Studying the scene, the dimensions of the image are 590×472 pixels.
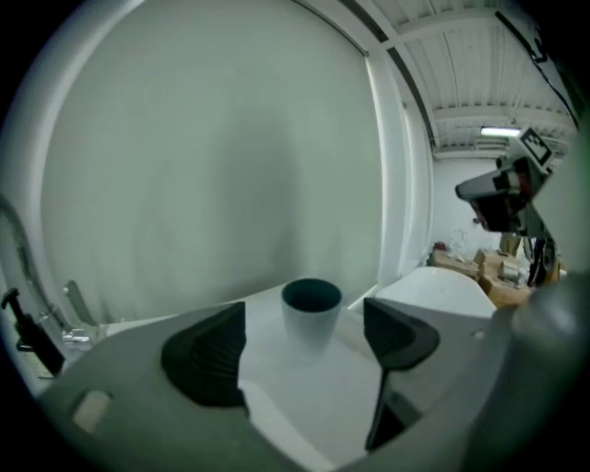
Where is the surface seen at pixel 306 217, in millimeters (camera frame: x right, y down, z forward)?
(30, -60, 470)

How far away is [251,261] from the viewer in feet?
1.230

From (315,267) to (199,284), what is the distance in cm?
39.1

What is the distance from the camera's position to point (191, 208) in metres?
0.272

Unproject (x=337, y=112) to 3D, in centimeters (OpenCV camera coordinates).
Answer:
(18.7, -57.4, 51.1)

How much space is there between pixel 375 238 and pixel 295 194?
0.651 meters

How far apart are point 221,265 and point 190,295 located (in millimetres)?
114

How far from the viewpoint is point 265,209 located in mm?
380

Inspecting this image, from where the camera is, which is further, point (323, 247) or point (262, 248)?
point (323, 247)

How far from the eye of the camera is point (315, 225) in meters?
0.498

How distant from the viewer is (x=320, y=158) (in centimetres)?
47.4

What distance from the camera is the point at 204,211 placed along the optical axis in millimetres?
290

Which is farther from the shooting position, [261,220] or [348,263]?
[348,263]

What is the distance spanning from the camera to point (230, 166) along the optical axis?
309 millimetres

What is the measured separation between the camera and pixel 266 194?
0.378 m

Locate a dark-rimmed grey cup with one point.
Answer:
(310, 312)

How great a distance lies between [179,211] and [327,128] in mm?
590

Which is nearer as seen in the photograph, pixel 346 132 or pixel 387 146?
pixel 346 132
